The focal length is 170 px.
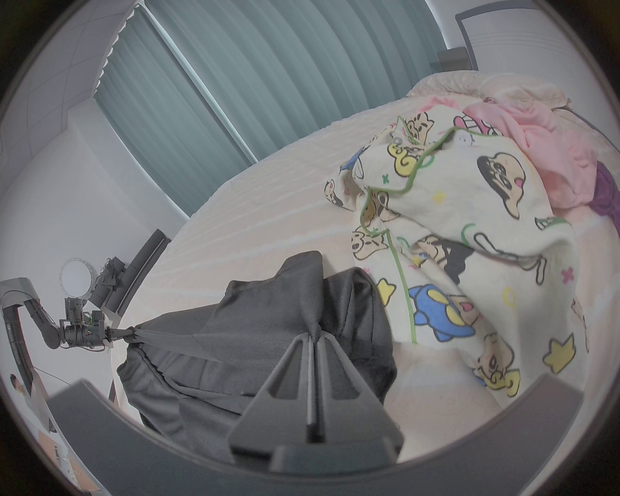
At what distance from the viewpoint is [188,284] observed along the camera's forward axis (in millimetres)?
334

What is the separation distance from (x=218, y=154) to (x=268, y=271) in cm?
178.0

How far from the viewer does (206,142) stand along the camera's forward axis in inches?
52.49

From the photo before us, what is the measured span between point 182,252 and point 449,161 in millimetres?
760

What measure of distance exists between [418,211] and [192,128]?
79.61 inches

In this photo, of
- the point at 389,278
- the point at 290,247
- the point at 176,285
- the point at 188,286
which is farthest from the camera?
the point at 176,285

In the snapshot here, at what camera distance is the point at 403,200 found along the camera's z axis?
0.356 ft

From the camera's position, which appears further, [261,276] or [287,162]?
[287,162]

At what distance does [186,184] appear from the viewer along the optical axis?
1.731 metres

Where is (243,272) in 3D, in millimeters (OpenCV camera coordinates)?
(-102, 37, 246)

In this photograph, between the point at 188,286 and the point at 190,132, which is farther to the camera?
the point at 190,132

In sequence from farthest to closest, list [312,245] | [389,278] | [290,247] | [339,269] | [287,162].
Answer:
[287,162]
[290,247]
[312,245]
[339,269]
[389,278]

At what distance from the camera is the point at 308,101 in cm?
100.4

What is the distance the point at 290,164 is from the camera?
1.814 feet

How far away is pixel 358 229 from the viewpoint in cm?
17.8

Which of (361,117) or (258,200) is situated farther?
(361,117)

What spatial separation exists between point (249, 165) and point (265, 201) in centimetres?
137.6

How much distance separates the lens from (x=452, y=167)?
0.075 meters

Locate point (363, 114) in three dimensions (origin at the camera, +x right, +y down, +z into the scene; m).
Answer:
(0.259, -0.648, 0.659)

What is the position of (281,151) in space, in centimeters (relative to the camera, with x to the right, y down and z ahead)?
(-16.9, -57.6, 90.6)

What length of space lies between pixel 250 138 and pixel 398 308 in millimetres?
1668

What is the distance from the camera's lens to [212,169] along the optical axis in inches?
61.78

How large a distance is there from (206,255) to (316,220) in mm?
314
